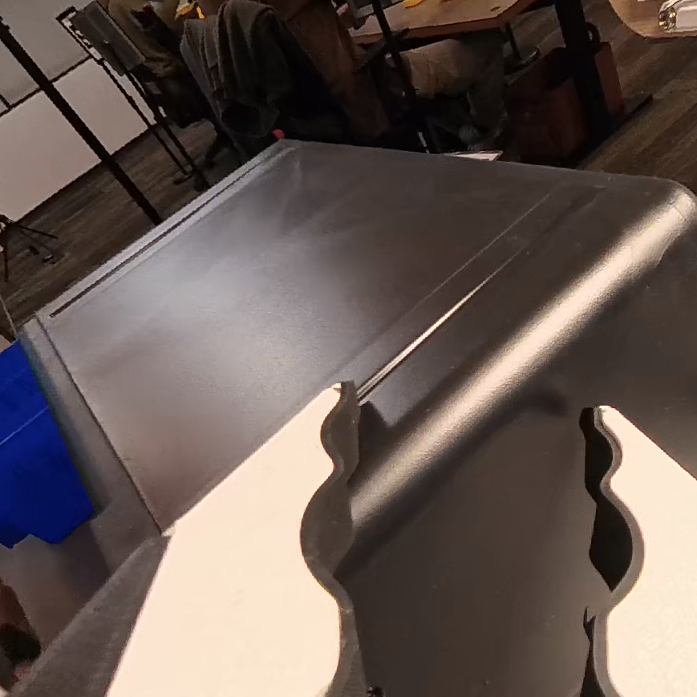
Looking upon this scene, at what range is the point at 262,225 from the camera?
27.8cm

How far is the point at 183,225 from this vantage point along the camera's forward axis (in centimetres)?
33.0

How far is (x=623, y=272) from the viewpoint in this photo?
14.8 centimetres

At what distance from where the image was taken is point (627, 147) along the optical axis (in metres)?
2.512

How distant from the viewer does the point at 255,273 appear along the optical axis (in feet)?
0.808

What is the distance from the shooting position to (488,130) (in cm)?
293.8
